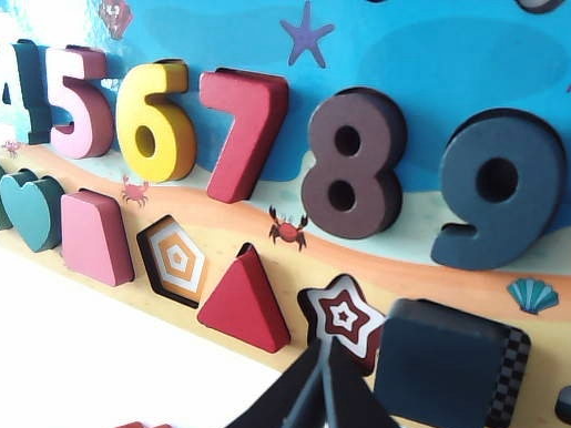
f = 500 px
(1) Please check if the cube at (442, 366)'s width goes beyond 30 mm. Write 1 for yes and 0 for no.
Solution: 1
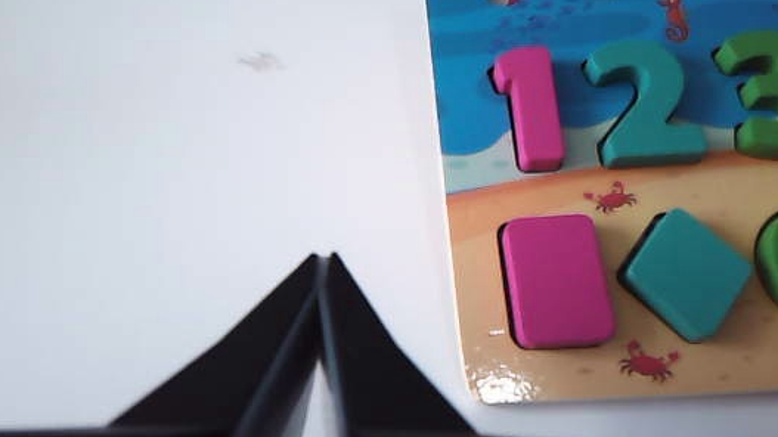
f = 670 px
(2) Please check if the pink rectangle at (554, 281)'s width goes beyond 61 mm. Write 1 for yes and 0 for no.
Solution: 0
